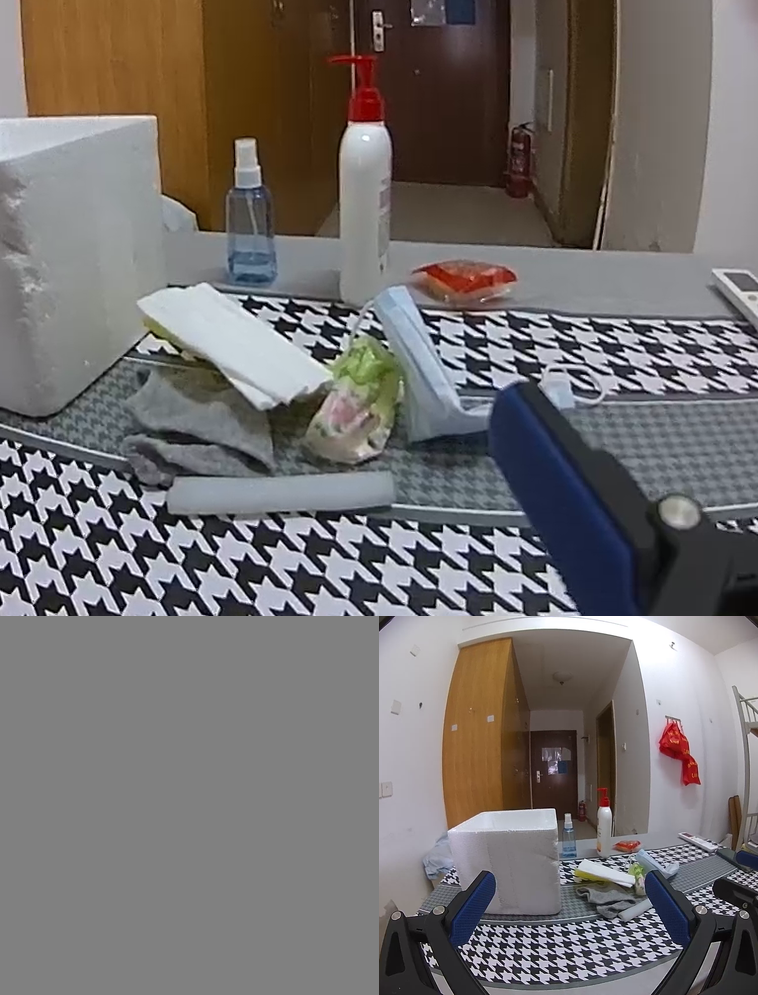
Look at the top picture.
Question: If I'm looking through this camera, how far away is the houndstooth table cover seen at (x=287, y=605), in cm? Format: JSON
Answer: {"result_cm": 23.0}

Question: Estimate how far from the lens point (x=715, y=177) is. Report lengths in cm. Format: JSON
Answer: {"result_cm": 128.7}

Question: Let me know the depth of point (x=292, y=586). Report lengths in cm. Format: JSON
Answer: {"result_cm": 24.0}

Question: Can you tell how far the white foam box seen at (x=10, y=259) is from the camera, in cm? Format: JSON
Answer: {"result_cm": 27.9}

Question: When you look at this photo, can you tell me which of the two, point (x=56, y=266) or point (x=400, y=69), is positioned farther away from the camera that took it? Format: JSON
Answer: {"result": "point (x=400, y=69)"}

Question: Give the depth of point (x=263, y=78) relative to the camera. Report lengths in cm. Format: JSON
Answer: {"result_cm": 193.1}

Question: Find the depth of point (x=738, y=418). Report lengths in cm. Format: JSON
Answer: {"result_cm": 34.9}

